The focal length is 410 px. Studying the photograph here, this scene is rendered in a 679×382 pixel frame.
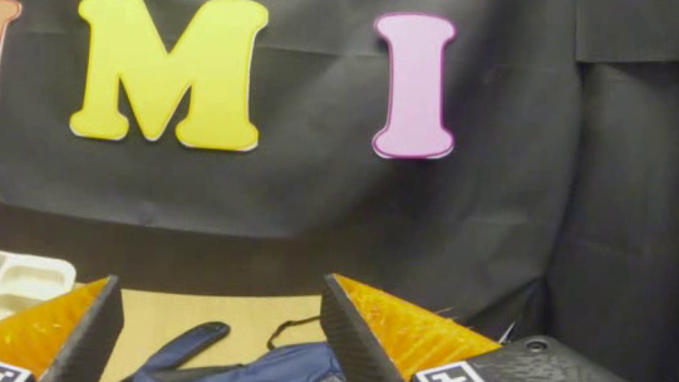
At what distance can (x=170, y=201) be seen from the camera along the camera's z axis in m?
0.720

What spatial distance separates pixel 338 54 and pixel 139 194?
46.8cm

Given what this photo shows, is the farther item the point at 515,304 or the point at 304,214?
the point at 515,304

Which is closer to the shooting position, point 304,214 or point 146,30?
point 146,30

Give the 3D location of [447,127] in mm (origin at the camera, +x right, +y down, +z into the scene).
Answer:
(213, -130, 780)

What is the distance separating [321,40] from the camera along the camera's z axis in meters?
0.695

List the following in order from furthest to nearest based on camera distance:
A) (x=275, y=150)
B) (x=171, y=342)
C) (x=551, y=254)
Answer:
(x=551, y=254)
(x=275, y=150)
(x=171, y=342)

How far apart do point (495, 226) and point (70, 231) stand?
880mm

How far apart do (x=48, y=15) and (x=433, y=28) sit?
28.80 inches

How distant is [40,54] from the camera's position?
0.572 metres

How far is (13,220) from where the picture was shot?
0.642 m

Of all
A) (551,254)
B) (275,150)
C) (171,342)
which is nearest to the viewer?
(171,342)

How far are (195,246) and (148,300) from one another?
170mm

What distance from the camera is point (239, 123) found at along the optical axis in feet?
2.328

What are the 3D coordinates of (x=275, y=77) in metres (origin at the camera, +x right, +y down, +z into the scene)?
(-0.107, -0.226, 0.696)

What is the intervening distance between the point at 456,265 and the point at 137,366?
669 mm

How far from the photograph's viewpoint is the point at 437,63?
74.2 cm

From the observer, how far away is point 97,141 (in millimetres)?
657

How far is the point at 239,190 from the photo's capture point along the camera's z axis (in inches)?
29.15

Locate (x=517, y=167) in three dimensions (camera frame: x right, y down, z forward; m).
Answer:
(0.387, -0.041, 0.833)

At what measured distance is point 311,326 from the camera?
2.505 ft

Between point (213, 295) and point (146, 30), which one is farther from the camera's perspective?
point (213, 295)

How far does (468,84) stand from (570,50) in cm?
29.8
